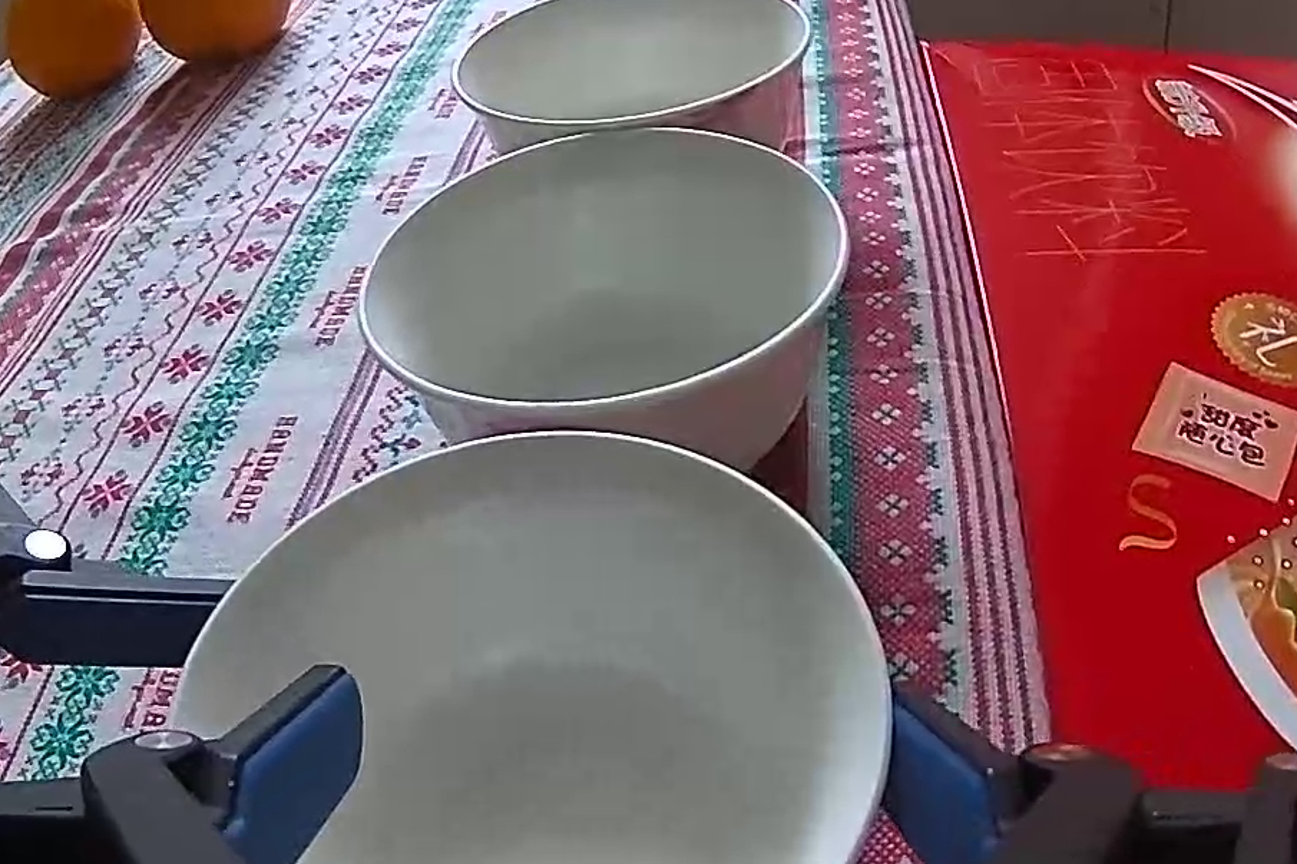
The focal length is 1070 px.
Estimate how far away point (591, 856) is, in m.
0.155
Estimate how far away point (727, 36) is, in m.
0.337
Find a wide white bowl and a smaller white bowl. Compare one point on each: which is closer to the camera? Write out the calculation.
Wide white bowl: at (622, 681), depth ≈ 16.7 cm
Smaller white bowl: at (631, 55), depth ≈ 35.1 cm
Depths: 16.7 < 35.1
Closer: wide white bowl
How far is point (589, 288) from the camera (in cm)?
27.8
